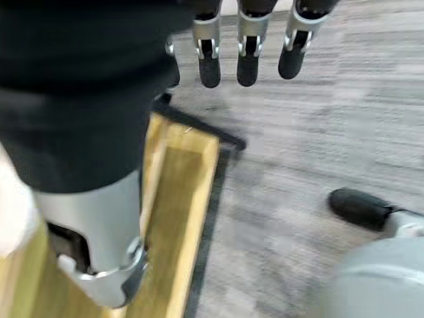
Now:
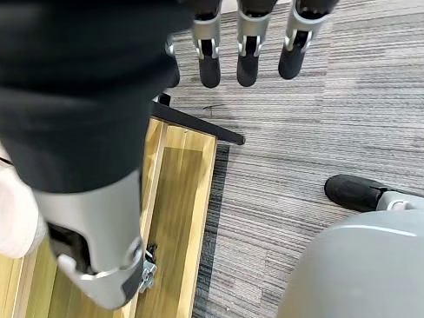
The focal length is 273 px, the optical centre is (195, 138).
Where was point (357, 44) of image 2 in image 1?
[367, 57]
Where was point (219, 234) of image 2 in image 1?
[215, 238]
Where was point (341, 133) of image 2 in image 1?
[348, 146]
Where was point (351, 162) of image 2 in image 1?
[357, 177]
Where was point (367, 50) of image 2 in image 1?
[378, 64]
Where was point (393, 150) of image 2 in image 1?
[401, 168]
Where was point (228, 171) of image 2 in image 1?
[227, 175]
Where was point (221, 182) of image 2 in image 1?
[220, 186]
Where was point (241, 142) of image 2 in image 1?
[243, 147]
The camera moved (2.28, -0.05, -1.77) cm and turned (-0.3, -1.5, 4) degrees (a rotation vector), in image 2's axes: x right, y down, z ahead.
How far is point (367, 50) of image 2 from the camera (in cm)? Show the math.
In image 1: (378, 64)
Lens distortion: small
With the camera's turn undone = (378, 64) rotated by (0.3, 1.5, -4) degrees = (383, 48)
Shift in x = 383 - 367 = 16 px
Pixels from centre = 383 - 195 = 188 px
Depth = (focal length · move right - pixels from centre · move ahead) / shift = (273 · 2.28 - 188 · (-1.77)) / 16 = (622.44 - (-332.76)) / 16 = 955.2 / 16 = 59.7 cm
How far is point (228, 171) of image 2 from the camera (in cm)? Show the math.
In image 1: (227, 175)
Lens distortion: small
With the camera's turn undone = (227, 175) rotated by (0.3, 1.5, -4) degrees = (237, 171)
Shift in x = 237 - 228 = 9 px, too small to triangulate
Depth ≈ 72.7 cm
